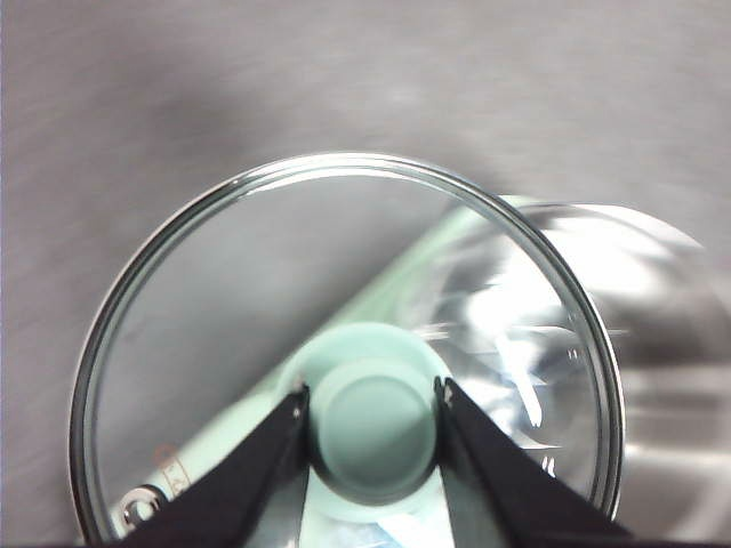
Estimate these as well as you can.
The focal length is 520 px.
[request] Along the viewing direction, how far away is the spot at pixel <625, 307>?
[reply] 330 millimeters.
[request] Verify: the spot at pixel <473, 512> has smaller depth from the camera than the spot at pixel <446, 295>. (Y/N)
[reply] Y.
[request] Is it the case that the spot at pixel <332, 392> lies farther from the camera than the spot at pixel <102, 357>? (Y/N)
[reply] N.
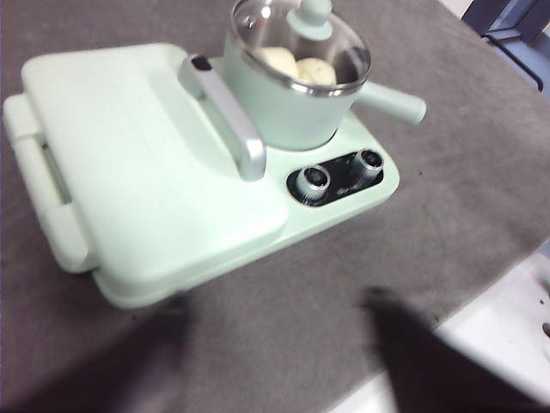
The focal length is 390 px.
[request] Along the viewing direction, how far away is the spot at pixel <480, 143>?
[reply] 662 millimeters.
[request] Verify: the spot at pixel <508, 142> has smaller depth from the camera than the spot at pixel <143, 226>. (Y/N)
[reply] N.
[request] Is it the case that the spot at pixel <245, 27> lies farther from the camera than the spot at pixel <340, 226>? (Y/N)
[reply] N.
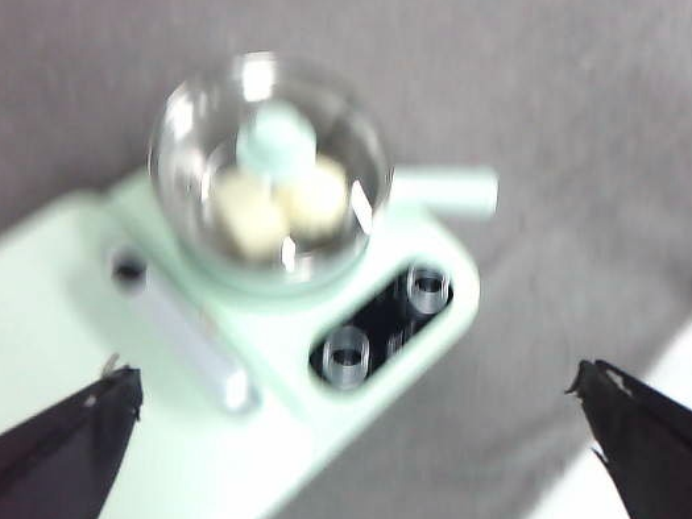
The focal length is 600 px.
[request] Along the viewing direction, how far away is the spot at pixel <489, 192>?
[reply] 430 millimeters.
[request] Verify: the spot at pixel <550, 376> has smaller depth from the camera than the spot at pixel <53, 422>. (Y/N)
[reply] N.
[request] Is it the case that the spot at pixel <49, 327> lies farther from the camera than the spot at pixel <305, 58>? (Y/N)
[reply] N.
